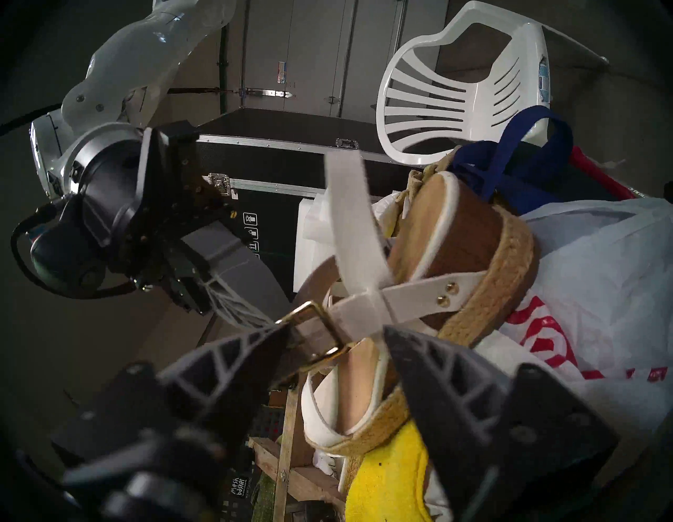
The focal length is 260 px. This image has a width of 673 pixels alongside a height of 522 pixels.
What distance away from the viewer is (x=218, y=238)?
0.444ft

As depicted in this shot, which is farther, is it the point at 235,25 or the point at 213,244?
the point at 235,25

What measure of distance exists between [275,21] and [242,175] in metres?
2.269

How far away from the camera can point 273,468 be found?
0.363m

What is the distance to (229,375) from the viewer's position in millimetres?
73

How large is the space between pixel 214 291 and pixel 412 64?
120.5 centimetres

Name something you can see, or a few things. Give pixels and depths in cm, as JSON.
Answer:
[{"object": "brass buckle", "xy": [314, 335], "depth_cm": 11.7}]

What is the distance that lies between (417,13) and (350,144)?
7.505ft

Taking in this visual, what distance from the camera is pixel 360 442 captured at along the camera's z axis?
16.5 centimetres

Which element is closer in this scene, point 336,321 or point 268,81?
point 336,321

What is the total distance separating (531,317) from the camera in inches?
4.09

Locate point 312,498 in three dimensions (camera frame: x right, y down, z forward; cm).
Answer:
(-2.7, 29.3, 26.7)

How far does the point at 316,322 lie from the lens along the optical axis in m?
0.116

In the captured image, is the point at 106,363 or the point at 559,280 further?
the point at 106,363

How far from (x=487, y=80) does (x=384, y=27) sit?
211.4 centimetres

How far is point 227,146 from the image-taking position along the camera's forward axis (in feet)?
3.527

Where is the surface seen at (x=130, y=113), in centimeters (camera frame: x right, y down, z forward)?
(-18.1, -12.9, 19.0)

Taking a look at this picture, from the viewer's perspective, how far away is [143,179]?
11.2 cm
